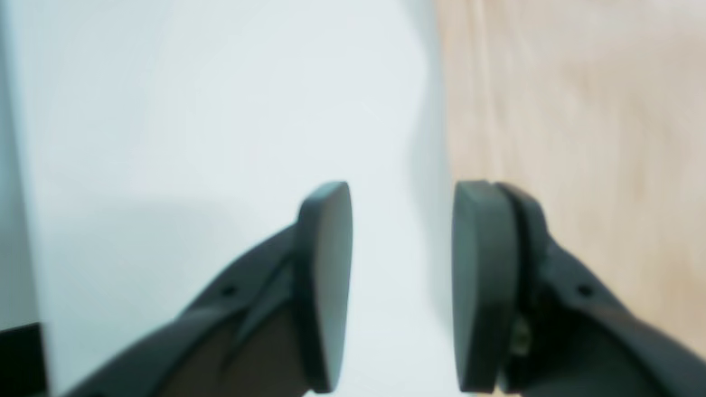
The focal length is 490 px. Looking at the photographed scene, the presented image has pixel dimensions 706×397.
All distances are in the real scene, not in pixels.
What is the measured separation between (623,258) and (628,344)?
13.9 centimetres

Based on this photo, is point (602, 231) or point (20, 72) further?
point (20, 72)

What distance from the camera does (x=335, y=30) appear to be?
9.69 inches

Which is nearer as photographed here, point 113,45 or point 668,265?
point 668,265

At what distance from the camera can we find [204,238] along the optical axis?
28.2 centimetres

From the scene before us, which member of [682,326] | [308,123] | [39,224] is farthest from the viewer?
[39,224]

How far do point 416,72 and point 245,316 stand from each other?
0.169 metres

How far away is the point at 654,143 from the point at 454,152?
81 mm

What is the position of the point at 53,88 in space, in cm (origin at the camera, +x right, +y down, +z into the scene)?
(-18.5, -6.7, 33.9)

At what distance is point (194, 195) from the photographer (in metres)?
0.286

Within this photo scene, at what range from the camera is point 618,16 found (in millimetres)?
188

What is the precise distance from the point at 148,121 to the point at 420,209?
0.173 m

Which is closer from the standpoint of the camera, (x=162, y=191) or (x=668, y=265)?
(x=668, y=265)

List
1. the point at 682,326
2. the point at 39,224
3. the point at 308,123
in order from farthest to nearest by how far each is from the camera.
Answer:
the point at 39,224
the point at 308,123
the point at 682,326

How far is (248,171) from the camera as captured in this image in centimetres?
26.9

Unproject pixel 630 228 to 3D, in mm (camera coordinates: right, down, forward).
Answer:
(110, 12, 183)

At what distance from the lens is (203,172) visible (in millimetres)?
283

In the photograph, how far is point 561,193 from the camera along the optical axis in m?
0.196

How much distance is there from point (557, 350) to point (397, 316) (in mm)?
151

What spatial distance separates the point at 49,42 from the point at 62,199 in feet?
0.322

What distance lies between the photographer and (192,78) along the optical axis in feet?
0.944

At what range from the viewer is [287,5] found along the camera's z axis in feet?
0.850

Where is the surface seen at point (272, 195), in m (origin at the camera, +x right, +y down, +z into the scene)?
(-0.040, -0.001, 0.261)
